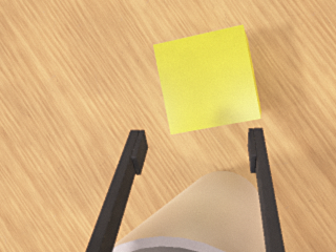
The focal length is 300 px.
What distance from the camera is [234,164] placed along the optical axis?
0.198m

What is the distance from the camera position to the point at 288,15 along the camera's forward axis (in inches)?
6.94

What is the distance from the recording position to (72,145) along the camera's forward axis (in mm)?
233

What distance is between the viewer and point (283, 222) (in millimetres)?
192

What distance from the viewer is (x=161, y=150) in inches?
8.39

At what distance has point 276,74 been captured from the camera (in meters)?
0.183

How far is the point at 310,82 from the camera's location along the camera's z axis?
0.177 meters
